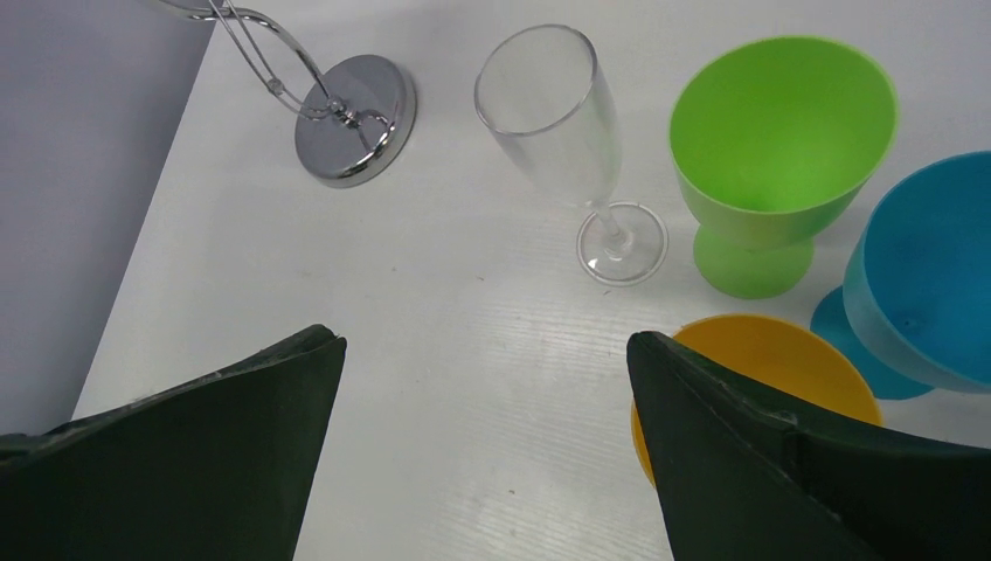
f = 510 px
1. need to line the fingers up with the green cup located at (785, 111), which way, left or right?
Going by the photo, right.
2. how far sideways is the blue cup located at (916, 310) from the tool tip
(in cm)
Approximately 22.0 cm right.
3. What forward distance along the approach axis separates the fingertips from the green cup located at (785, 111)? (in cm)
Estimated 13.1 cm.
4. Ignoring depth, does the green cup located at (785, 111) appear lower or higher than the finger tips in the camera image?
In the camera image, the green cup located at (785, 111) appears higher than the finger tips.
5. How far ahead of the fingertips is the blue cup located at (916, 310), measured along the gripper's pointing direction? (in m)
About 0.070 m.
